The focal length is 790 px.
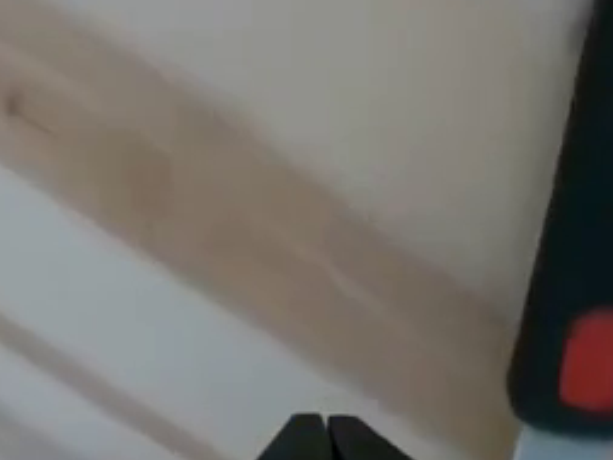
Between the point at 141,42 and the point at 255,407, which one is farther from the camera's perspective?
the point at 255,407

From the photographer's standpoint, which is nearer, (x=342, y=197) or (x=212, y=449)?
(x=342, y=197)

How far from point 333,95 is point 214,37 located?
28 millimetres

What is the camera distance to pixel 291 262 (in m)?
0.187

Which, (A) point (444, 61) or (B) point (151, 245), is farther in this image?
(B) point (151, 245)

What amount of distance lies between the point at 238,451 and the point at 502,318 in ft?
0.251

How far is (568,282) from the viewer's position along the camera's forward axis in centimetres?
15.5

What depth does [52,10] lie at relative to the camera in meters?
0.176

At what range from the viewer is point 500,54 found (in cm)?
16.8

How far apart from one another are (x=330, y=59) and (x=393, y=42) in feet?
0.044

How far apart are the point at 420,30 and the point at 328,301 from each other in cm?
6.4

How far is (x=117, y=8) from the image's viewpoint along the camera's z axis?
174 mm

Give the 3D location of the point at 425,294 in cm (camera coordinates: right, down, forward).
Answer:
(2.7, 1.5, 18.5)

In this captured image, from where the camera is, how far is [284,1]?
17.0 cm

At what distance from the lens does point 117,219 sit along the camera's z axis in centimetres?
18.9

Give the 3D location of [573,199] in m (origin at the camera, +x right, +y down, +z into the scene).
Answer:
(0.050, -0.005, 0.154)

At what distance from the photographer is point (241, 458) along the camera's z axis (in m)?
0.205

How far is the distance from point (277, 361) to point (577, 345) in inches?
2.84

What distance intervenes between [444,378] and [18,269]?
0.360 ft

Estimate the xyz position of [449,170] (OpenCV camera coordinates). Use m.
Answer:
(0.031, -0.013, 0.176)

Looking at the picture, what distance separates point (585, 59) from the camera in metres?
0.155
